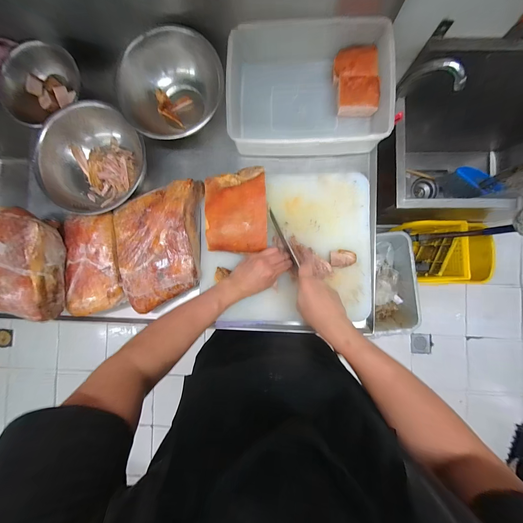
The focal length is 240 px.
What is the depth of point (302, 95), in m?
0.49
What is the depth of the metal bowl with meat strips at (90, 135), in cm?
55.2
